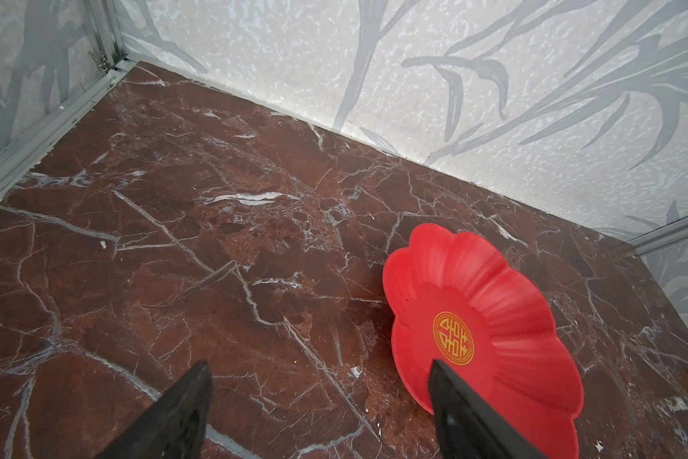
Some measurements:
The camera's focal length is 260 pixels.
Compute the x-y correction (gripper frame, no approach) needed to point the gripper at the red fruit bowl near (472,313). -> Move the gripper 8.5 in to the right and 6.7 in down.
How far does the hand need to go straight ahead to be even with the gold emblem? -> 6.8 in in the pointing direction.
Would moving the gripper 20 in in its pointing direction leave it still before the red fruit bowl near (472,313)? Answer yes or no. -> No
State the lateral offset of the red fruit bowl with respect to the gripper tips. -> Roughly 8.5 in to the right.
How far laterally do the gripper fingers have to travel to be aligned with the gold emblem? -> Approximately 6.7 in to the right.
